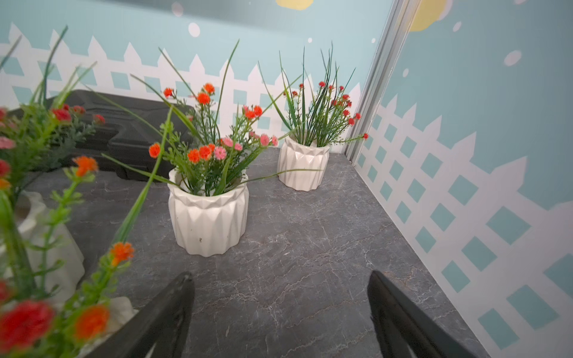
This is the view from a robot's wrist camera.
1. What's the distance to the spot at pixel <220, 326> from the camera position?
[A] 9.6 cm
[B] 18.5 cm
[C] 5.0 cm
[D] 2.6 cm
[B]
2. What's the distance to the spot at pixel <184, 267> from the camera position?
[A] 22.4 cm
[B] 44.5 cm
[A]
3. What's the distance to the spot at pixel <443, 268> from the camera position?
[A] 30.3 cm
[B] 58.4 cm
[A]
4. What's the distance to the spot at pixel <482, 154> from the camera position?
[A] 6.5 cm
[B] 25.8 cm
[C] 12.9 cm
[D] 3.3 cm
[B]
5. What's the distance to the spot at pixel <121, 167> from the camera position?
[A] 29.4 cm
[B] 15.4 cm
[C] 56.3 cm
[A]
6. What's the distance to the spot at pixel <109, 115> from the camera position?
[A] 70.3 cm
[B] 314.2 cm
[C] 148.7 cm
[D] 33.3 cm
[D]
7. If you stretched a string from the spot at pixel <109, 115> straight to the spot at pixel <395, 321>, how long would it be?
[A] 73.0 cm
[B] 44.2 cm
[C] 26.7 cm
[B]
